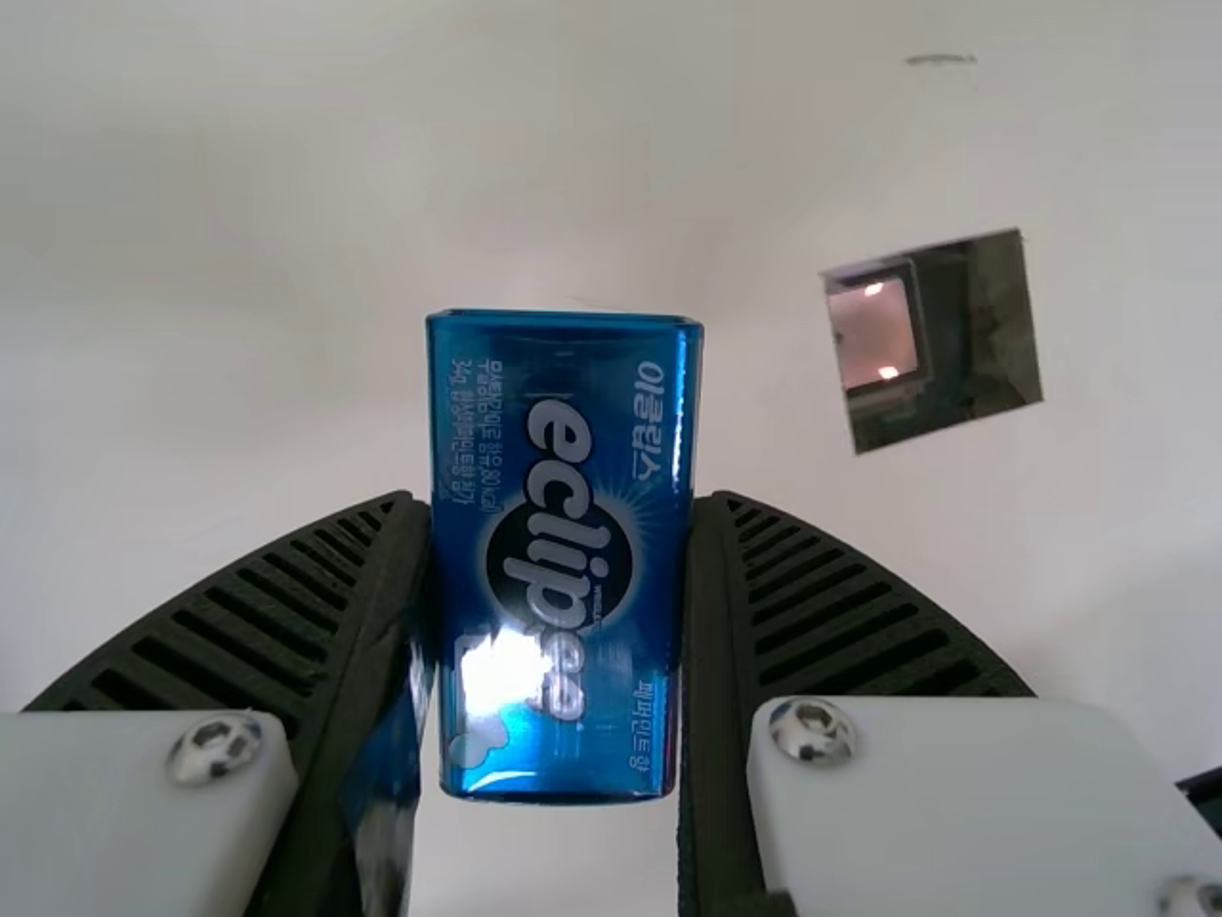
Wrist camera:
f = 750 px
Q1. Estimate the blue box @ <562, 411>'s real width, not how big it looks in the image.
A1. approx. 0.037 meters

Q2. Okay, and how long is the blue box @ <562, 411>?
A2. approx. 0.074 meters

